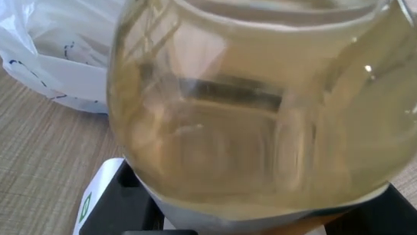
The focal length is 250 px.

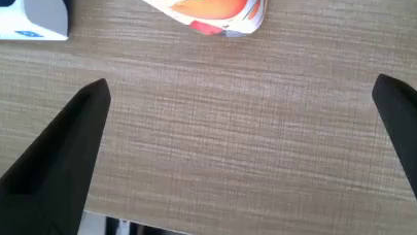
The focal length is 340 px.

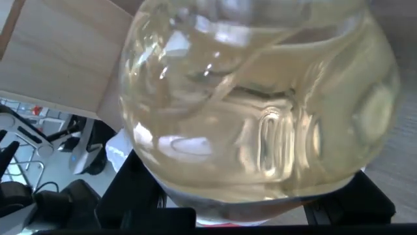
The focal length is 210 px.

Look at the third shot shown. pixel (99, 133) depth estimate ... 65 inches
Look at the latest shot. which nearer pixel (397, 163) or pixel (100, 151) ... pixel (397, 163)
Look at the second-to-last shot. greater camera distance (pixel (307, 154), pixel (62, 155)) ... pixel (307, 154)
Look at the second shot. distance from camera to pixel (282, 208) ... 10 inches
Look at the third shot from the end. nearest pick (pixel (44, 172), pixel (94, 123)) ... pixel (44, 172)
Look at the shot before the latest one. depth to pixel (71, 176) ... 4 inches
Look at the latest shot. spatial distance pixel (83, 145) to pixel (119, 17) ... 52 inches
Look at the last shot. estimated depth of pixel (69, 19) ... 21 inches
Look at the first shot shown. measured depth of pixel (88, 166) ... 8 inches
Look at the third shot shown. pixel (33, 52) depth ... 20 inches
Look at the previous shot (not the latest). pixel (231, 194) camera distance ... 10 inches
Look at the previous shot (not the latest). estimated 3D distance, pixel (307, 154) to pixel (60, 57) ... 8 inches
